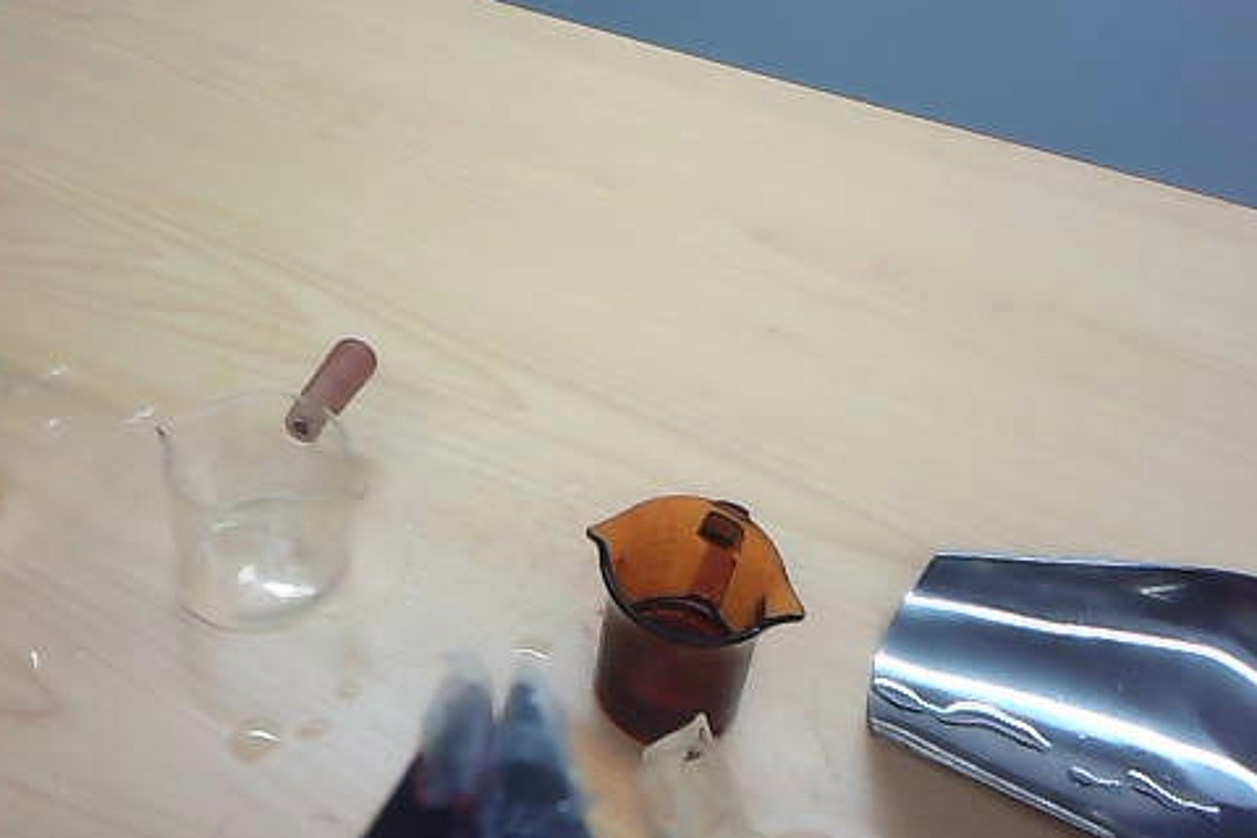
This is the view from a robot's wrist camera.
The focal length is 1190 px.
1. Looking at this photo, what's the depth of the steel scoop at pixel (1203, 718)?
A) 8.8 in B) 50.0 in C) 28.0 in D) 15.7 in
D
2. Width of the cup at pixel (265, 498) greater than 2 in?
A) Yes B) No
A
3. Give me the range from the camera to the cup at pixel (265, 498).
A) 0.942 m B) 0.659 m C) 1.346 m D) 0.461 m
D
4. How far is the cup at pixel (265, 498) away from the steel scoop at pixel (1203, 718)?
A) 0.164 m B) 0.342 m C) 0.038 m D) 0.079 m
B
